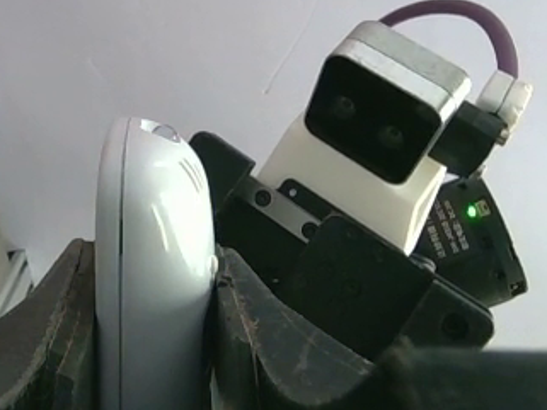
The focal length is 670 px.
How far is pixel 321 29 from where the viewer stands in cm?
69.7

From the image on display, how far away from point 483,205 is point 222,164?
122 millimetres

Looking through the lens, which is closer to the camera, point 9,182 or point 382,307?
point 382,307

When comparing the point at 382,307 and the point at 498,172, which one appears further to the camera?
the point at 498,172

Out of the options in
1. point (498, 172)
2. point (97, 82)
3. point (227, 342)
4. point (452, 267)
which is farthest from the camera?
point (498, 172)

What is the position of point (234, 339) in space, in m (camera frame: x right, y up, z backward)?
(-0.005, -0.018, -0.090)

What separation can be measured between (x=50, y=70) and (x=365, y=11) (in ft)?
1.083

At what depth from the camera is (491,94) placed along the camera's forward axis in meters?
0.223

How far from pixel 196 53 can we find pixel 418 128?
1.643ft

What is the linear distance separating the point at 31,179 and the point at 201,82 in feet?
0.690

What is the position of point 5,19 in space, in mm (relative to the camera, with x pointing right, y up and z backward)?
(-269, 188, -637)

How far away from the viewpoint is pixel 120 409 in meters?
0.103

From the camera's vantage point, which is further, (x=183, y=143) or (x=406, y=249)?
(x=406, y=249)

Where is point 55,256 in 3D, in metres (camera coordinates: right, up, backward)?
(-0.244, -0.058, -0.725)

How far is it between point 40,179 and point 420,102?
56.6 cm

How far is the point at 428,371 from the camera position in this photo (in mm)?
36

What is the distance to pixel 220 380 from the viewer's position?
10.1 cm

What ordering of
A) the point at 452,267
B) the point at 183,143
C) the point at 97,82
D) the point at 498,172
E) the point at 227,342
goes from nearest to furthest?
the point at 227,342 < the point at 183,143 < the point at 452,267 < the point at 97,82 < the point at 498,172

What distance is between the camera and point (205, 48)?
0.682 m

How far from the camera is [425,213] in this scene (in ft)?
0.800

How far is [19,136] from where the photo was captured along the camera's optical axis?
67.4 cm

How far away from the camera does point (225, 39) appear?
683mm

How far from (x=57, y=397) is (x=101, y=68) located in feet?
2.086
